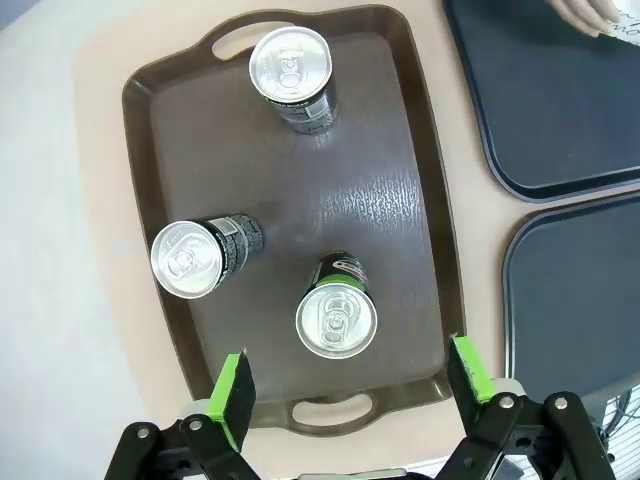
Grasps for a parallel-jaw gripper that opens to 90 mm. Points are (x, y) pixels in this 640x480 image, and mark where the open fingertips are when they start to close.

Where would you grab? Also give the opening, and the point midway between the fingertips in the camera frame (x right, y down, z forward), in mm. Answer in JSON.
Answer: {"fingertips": [[249, 101], [345, 57]], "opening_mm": 74, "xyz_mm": [-16, -115, 232]}

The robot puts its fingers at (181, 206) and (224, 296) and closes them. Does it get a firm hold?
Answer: Yes

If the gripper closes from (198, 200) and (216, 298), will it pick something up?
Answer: Yes

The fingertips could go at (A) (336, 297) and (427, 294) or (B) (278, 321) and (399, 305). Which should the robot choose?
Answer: B

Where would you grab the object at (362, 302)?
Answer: [[287, 303], [388, 309]]

